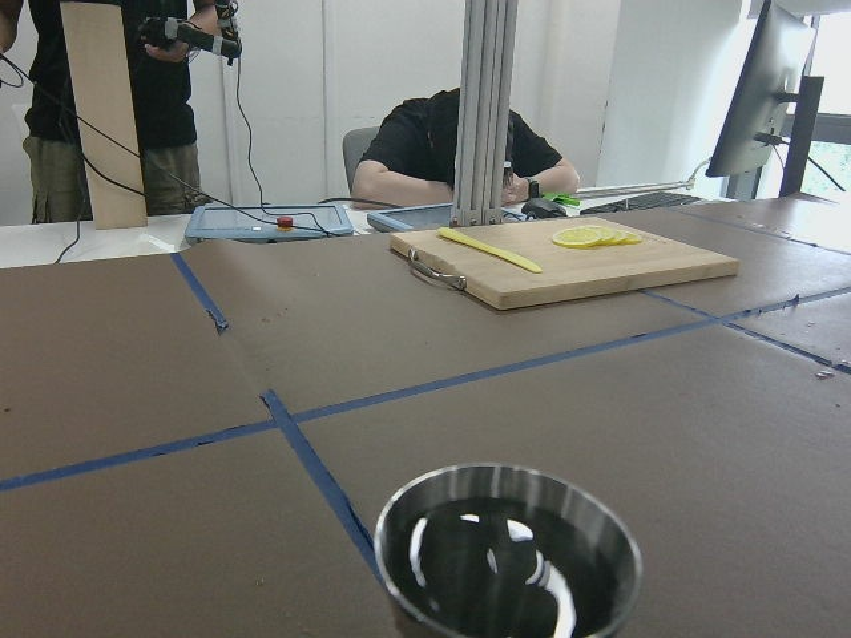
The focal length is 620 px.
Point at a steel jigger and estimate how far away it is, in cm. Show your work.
Pixel: (507, 560)
Edges: (374, 550), (638, 550)
Size in the image = 638 - 374 = 264 px
Physical size ≈ 11.4 cm
Depth = focal length × physical size / size in the image = 620 × 11.4 / 264 = 26.8 cm
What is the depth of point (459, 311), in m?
0.558
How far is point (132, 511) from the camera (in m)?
0.291
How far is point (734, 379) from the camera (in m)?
0.450
